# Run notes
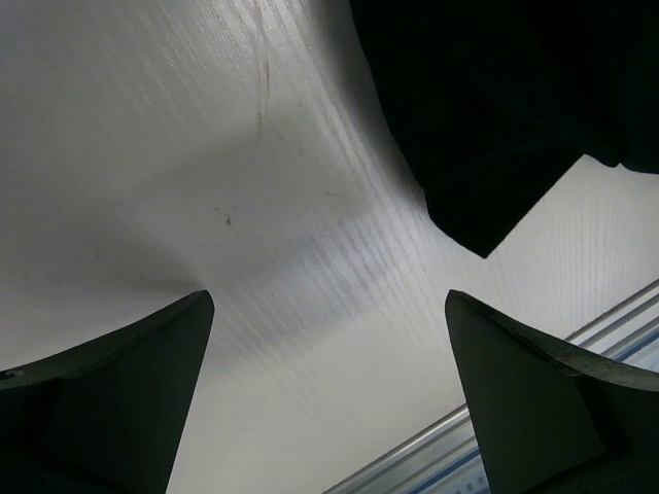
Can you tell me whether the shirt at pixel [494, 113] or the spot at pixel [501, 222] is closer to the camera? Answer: Of the shirt at pixel [494, 113] and the spot at pixel [501, 222], the one in front from the camera's view is the shirt at pixel [494, 113].
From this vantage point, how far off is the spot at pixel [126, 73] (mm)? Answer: The estimated depth of the spot at pixel [126, 73] from the camera is 110 mm.
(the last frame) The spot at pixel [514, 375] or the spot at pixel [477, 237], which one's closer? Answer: Looking at the spot at pixel [477, 237] and the spot at pixel [514, 375], what sits nearer the lens is the spot at pixel [514, 375].
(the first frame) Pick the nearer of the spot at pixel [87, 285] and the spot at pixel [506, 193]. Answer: Between the spot at pixel [87, 285] and the spot at pixel [506, 193], the one closer to the camera is the spot at pixel [87, 285].
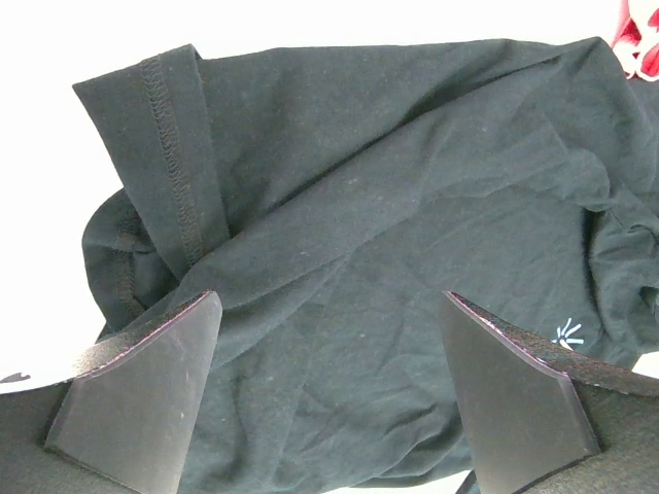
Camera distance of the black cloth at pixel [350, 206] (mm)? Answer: In this image, the depth of the black cloth at pixel [350, 206] is roughly 196 mm.
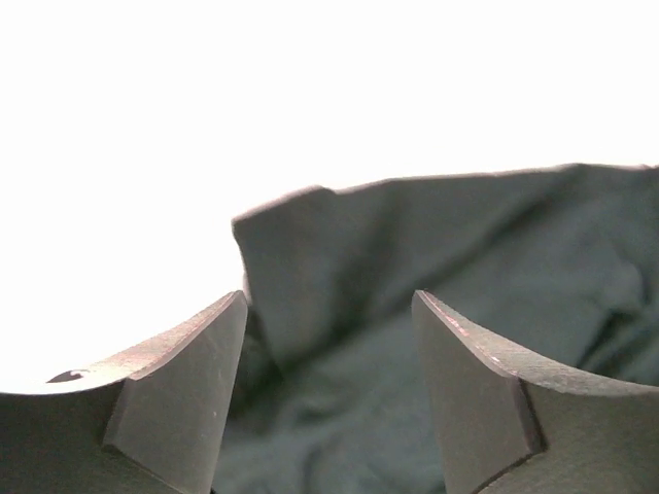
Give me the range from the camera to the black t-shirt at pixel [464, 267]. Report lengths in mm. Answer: Looking through the camera, the black t-shirt at pixel [464, 267] is about 224 mm away.
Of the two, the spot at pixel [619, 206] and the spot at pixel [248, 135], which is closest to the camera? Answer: Measured from the camera, the closer of the spot at pixel [619, 206] and the spot at pixel [248, 135] is the spot at pixel [248, 135].
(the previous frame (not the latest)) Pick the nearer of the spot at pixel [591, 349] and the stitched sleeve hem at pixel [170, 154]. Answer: Of the stitched sleeve hem at pixel [170, 154] and the spot at pixel [591, 349], the one nearer the lens is the stitched sleeve hem at pixel [170, 154].
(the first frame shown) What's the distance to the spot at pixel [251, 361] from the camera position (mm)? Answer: The spot at pixel [251, 361] appears at a camera distance of 181 mm.
